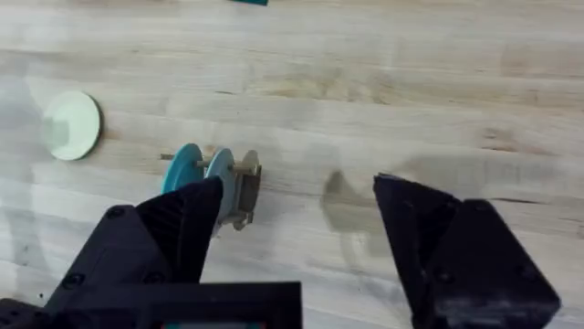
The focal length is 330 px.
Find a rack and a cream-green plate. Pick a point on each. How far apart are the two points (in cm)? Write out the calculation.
Rack: pixel (246, 186), depth ≈ 47.7 cm
Cream-green plate: pixel (70, 123), depth ≈ 55.8 cm
Offset across the image ≈ 32.2 cm
Depth offset = 55.8 - 47.7 = 8.1 cm
Straight-line distance = sqrt(offset across the image^2 + depth offset^2) = sqrt(32.2^2 + 8.1^2) = 33.2 cm
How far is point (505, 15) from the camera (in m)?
0.41
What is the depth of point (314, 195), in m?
0.45
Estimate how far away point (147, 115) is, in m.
0.52
